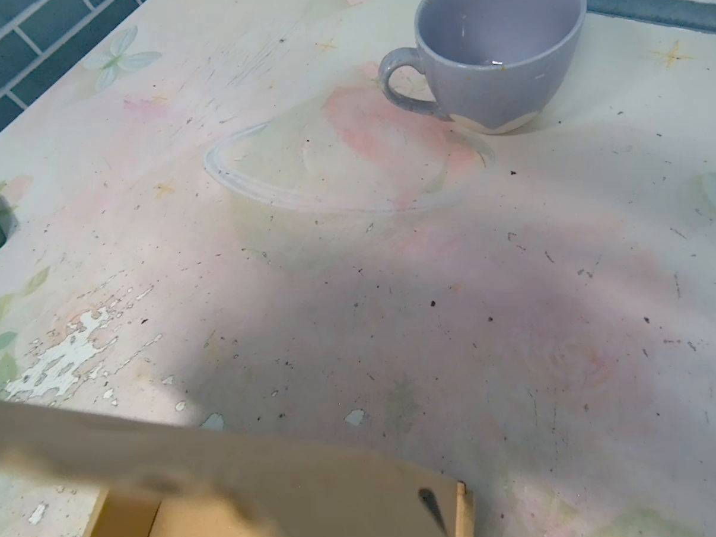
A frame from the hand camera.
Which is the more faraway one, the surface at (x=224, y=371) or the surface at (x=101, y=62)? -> surface at (x=101, y=62)
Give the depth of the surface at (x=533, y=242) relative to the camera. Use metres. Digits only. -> 0.277
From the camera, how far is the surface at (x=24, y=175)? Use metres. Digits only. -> 0.490
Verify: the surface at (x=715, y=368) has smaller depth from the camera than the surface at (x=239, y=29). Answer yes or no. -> Yes.
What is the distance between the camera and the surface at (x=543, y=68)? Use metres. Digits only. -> 0.257
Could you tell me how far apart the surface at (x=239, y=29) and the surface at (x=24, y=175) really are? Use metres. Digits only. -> 0.284
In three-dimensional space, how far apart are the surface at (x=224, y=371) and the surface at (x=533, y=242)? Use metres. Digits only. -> 0.240
